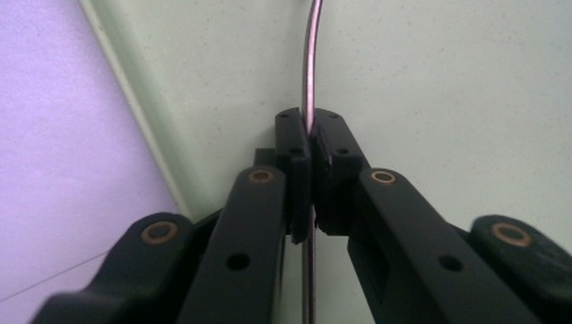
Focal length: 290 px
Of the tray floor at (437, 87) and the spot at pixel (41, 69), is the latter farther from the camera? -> no
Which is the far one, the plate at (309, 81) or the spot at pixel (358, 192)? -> the plate at (309, 81)
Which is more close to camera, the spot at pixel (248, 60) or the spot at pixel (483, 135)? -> the spot at pixel (248, 60)
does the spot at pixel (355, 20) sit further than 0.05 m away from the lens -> yes
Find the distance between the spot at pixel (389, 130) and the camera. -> around 0.114 m
